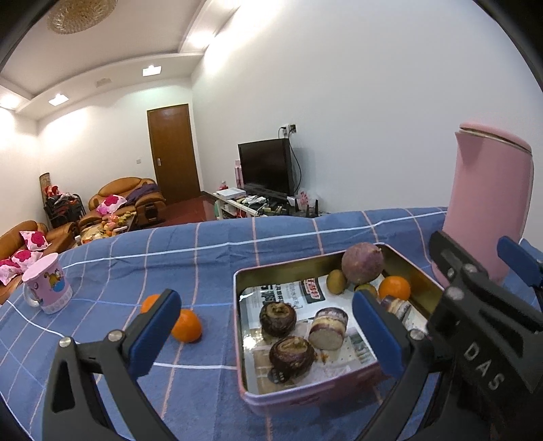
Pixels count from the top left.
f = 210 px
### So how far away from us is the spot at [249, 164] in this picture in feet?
6.3 ft.

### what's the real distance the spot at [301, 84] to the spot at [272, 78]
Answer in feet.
1.3 ft.

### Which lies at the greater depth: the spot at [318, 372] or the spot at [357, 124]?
The spot at [357, 124].

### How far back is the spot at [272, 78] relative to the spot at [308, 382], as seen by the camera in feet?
4.4 ft.

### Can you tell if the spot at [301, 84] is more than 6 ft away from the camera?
Nope.

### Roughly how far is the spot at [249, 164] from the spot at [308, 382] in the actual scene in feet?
6.4 ft.

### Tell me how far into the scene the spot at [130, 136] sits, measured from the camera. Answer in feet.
10.3 ft.

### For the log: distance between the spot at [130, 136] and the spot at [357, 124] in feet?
13.2 ft.

